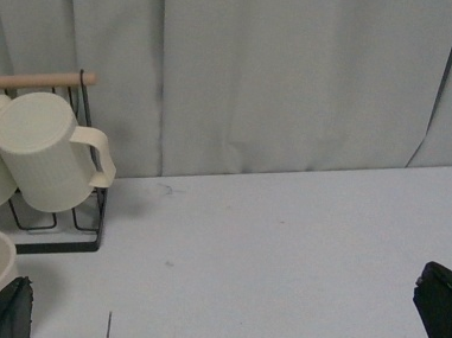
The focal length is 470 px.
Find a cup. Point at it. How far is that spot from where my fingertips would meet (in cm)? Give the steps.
Where the fingertips would meet: at (203, 280), depth ≈ 10.0 cm
Cup: at (40, 141), depth ≈ 40.8 cm
Forward = object depth - fingertip depth = 40.8 - 10.0 = 30.8 cm
Right of the fingertips ≈ -11.6 cm
Down from the fingertips ≈ -5.1 cm
Distance = sqrt(forward^2 + right^2 + down^2) = sqrt(30.8^2 + (-11.6)^2 + (-5.1)^2) = 33.3 cm
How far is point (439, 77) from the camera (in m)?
0.544
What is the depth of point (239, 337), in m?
0.406
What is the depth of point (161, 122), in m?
0.578
